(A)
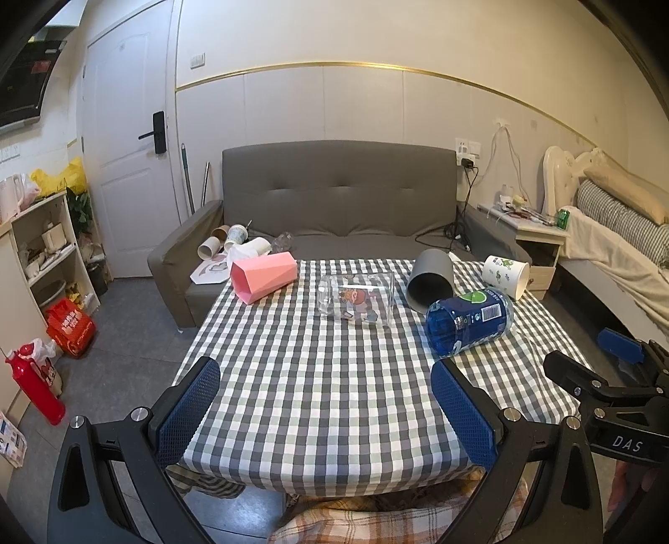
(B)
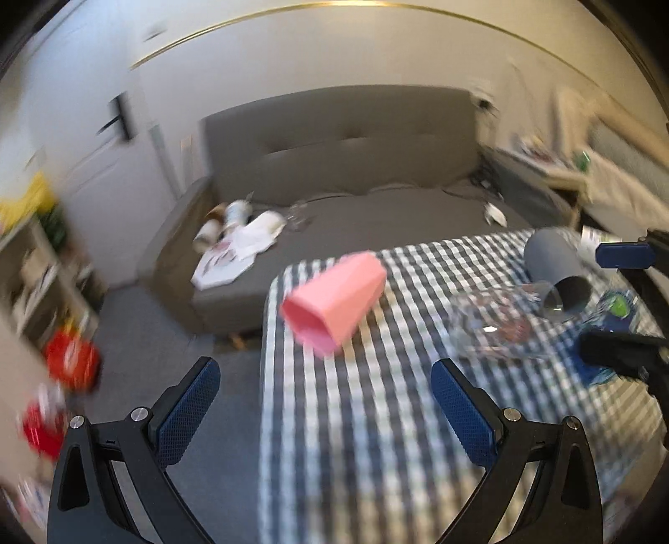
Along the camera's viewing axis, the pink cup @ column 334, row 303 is 0.20 m out.
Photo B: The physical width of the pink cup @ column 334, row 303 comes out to 0.06 m.
